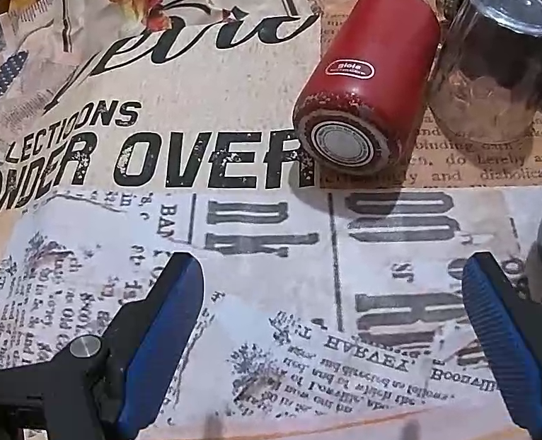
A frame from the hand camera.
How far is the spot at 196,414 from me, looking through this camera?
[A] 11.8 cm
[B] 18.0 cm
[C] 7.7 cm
B
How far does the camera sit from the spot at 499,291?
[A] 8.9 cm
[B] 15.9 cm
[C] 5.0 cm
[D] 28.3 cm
A
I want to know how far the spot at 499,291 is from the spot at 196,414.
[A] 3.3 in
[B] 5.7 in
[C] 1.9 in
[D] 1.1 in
B
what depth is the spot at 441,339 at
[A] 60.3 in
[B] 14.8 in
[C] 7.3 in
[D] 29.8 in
C
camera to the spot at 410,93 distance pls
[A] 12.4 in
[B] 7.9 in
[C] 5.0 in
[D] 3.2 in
B
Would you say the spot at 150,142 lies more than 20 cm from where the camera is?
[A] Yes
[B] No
A
